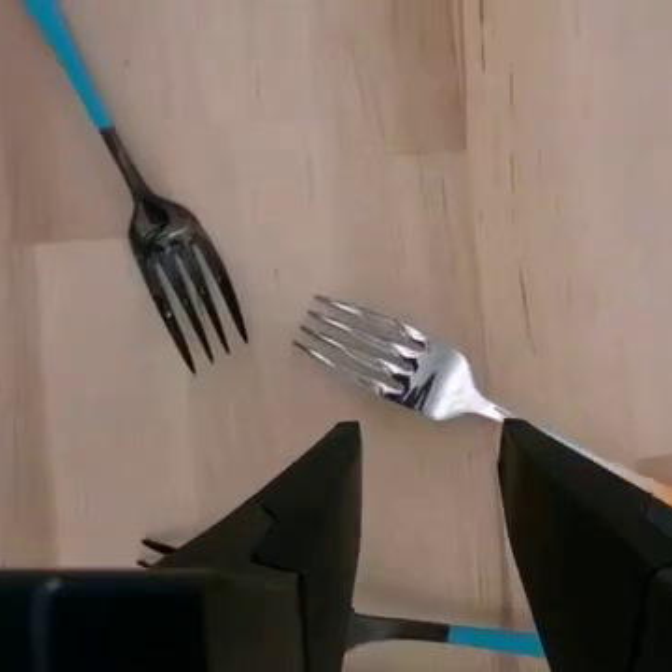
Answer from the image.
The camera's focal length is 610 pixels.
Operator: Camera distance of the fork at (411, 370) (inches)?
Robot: I'd estimate 7.1 inches.
